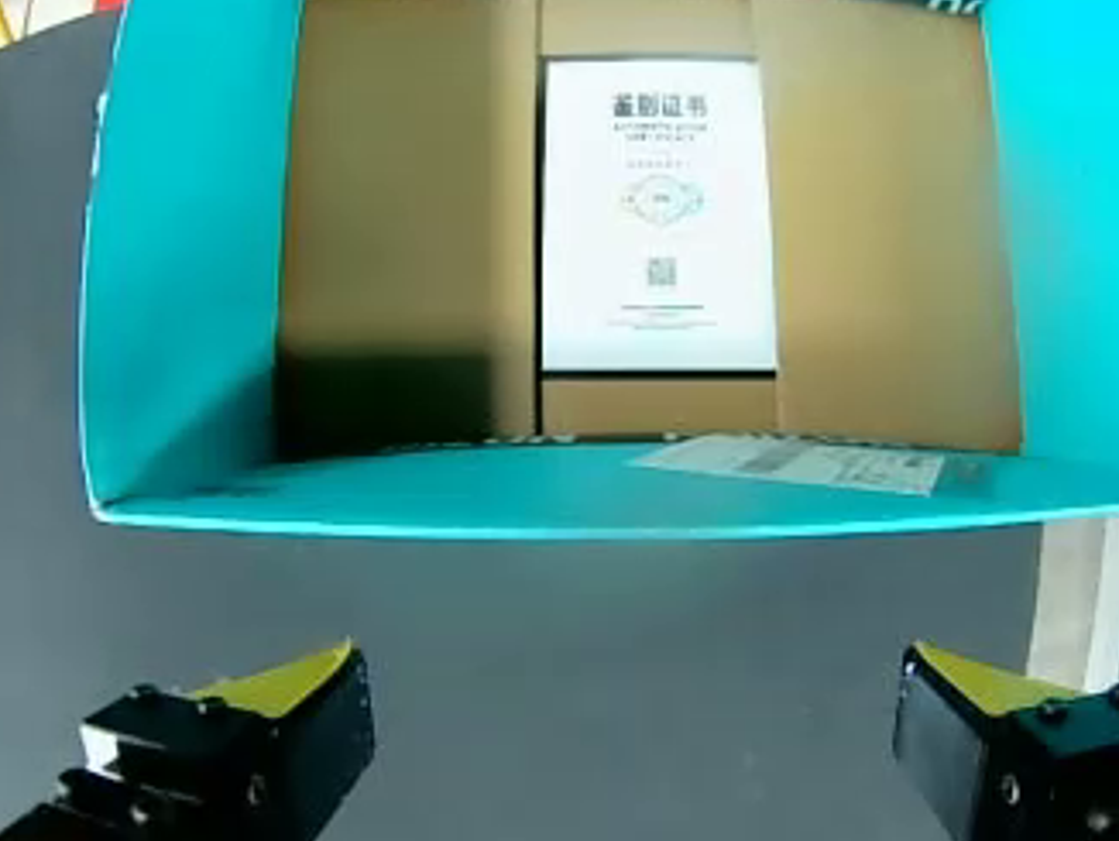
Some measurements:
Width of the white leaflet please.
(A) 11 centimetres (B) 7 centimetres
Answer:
A
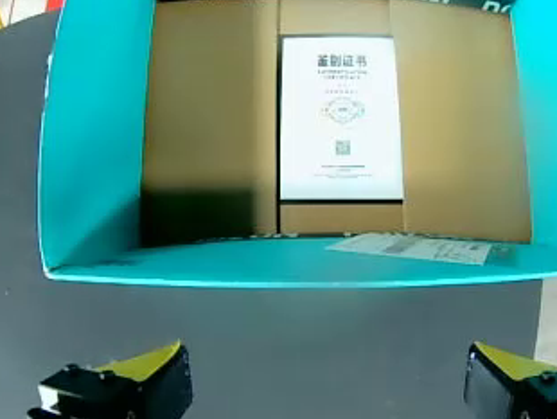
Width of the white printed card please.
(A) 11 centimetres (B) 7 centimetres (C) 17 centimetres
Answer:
A
